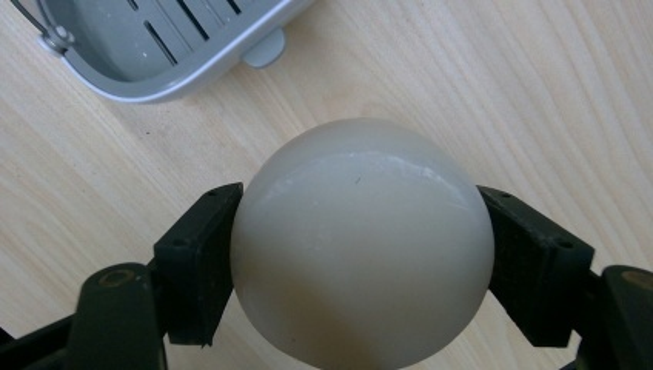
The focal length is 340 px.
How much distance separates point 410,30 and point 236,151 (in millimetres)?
113

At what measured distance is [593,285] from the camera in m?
0.067

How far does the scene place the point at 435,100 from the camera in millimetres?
184

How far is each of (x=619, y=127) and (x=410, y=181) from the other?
198 mm

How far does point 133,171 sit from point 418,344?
171 millimetres

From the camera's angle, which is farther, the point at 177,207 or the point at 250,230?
the point at 177,207

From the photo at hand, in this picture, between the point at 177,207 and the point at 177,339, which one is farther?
the point at 177,207

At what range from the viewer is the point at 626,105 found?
190 millimetres

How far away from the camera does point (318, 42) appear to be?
173 mm

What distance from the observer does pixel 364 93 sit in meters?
0.181

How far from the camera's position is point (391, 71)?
0.179 meters

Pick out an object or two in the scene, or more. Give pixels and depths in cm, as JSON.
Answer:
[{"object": "smooth cream rounded soap", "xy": [362, 247], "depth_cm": 7.4}]

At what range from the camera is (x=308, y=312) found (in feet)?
0.260

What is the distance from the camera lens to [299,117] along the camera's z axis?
0.182m

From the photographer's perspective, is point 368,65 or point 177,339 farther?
point 368,65

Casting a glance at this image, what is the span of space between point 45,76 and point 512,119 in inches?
9.93

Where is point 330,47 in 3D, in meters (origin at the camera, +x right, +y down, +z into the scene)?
(0.002, -0.072, 0.174)

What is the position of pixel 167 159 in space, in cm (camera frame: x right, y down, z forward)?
(-8.7, -1.4, 18.4)
